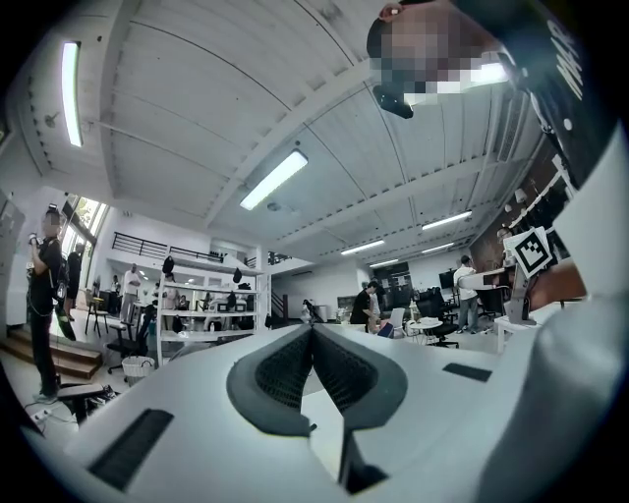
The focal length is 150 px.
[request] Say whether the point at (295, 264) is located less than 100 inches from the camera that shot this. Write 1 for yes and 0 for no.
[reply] 0
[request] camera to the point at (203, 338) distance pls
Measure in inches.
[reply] 68.6
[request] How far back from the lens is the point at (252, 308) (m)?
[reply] 3.203
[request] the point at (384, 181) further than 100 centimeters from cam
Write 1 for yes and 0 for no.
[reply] 1
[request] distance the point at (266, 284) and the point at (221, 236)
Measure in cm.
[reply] 149.9
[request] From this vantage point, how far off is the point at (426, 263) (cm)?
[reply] 528.1
